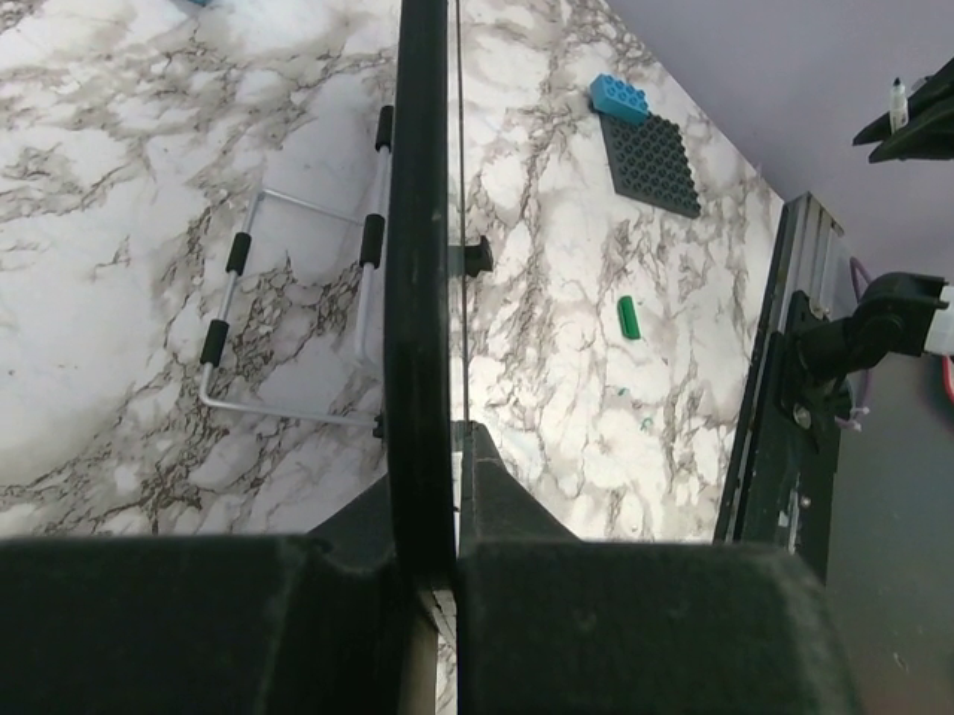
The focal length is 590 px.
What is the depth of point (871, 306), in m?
0.596
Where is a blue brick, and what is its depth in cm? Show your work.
Pixel: (614, 97)
Endpoints: (591, 87), (648, 112)
Span in pixels = √((648 - 591)² + (112 - 87)²) = 62 px
Actual span ≈ 7.0 cm
Depth = focal length · actual span / span in pixels = 590 · 7.0 / 62 = 66.6 cm
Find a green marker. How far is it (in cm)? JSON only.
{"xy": [628, 312], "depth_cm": 54.0}
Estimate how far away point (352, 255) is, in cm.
40.7
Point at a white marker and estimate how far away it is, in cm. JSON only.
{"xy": [899, 97], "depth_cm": 41.5}
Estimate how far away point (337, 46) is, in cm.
46.3
